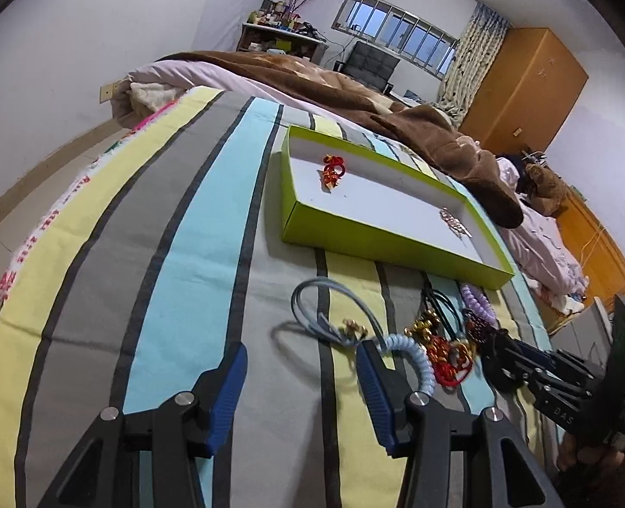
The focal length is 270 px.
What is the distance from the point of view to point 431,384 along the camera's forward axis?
0.458 feet

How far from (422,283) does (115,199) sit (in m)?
0.253

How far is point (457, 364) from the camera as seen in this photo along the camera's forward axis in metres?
0.156

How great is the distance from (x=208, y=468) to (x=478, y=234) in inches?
15.26

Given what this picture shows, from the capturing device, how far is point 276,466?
0.089 meters

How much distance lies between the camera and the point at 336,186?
0.264m

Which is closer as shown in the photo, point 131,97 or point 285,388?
point 285,388

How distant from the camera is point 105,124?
0.943 metres

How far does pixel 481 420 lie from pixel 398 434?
1.11 inches

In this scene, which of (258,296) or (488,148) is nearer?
(258,296)

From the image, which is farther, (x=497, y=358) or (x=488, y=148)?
(x=488, y=148)

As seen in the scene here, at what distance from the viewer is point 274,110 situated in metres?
0.362

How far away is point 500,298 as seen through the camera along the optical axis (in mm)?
267

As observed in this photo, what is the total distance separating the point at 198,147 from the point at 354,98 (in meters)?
0.692

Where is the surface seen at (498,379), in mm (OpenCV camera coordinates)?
(162, 102, 169)

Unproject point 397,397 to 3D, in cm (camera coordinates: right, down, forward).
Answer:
(2.8, 4.6, 7.4)

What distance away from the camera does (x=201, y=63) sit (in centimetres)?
50.9

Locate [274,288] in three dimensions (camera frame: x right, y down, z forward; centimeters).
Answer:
(-2.3, 2.0, 15.5)

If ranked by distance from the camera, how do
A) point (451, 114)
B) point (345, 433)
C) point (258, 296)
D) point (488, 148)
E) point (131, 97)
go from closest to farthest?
point (345, 433) < point (258, 296) < point (131, 97) < point (488, 148) < point (451, 114)

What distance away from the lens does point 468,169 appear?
2.070 feet

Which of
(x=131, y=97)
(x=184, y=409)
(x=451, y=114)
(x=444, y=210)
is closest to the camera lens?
(x=184, y=409)

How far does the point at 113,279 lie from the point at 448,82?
9.447 ft

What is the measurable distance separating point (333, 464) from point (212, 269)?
4.90 inches
